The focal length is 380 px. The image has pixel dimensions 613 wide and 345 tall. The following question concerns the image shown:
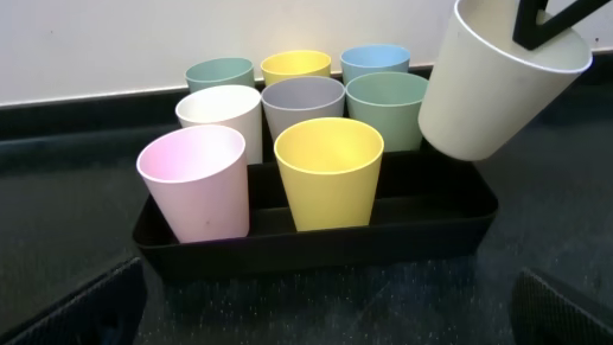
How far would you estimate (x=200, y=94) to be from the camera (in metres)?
0.379

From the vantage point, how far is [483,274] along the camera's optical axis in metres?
0.298

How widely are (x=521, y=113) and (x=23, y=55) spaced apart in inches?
24.50

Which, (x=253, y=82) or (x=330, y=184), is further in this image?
(x=253, y=82)

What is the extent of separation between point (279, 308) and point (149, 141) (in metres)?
0.336

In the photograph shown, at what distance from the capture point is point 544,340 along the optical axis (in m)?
0.085

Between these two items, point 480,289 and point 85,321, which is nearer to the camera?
point 85,321

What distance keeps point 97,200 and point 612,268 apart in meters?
0.482

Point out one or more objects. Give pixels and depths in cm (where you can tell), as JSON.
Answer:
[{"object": "tray", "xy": [327, 253], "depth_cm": 29.7}, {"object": "yellow cup", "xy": [327, 172]}, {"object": "white cup", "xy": [493, 77], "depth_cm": 22.3}, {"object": "green cup", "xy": [387, 102]}]

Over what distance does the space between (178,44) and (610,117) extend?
0.586 meters

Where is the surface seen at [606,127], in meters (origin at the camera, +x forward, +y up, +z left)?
(0.468, 0.056, -0.372)

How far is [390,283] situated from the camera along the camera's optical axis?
0.972 ft

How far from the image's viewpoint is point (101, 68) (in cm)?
55.0

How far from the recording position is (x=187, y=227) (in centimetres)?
29.3

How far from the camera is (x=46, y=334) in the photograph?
65 mm

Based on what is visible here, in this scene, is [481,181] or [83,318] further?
[481,181]

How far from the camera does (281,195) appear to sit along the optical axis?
370 mm

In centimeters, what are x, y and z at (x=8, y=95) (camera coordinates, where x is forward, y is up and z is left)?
(56.2, 11.4, 43.9)
